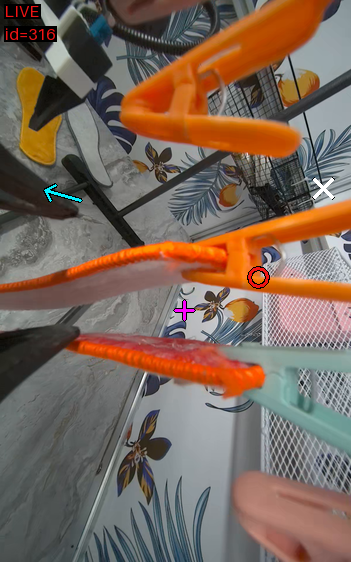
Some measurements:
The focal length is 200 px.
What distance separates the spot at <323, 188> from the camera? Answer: About 22.6 inches from the camera.
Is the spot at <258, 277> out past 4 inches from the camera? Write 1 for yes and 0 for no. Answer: 0
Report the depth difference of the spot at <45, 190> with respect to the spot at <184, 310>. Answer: About -21.3 inches.
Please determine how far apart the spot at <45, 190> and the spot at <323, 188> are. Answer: It comes to 27.6 inches.
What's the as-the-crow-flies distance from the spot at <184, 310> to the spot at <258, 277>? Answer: It comes to 21.9 inches.
